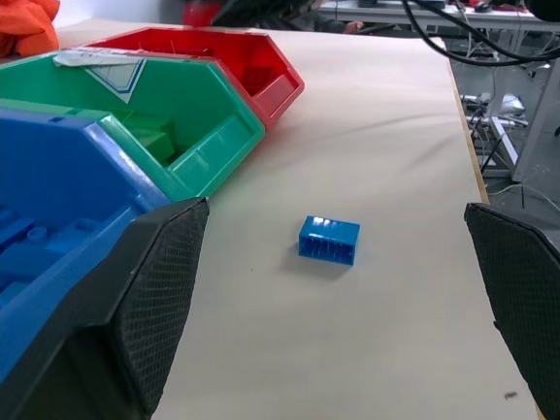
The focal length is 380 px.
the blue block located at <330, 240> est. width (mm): 32
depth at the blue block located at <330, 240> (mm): 206
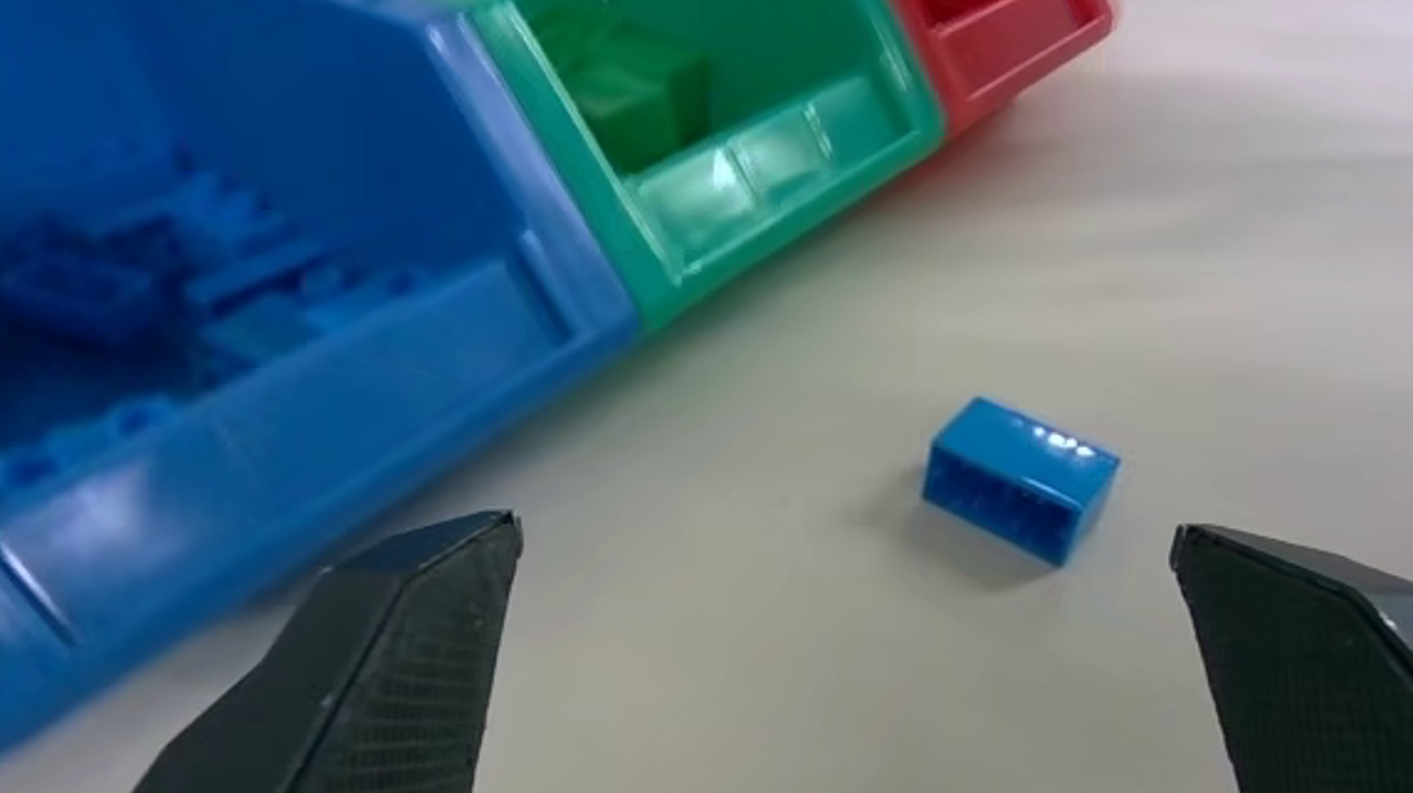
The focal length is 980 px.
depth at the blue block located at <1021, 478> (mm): 180
